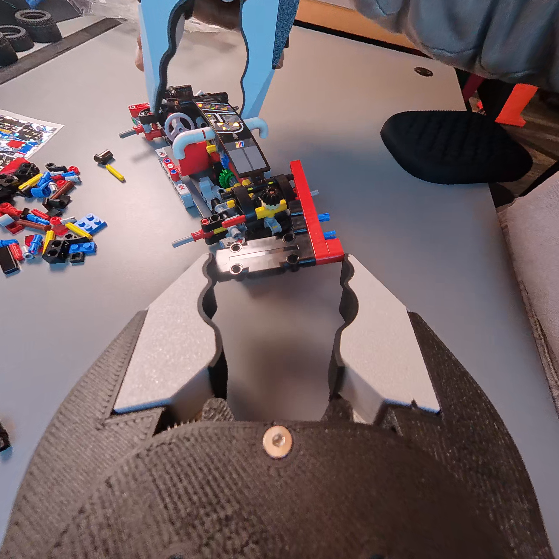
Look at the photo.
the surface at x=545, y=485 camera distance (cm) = 14.3
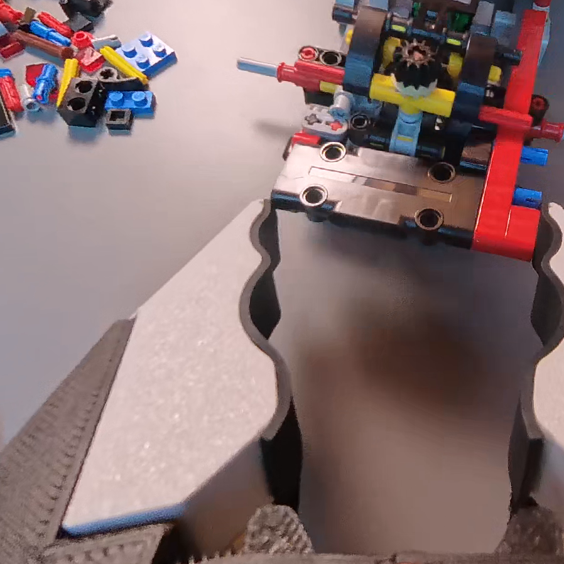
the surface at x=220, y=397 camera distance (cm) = 8.2
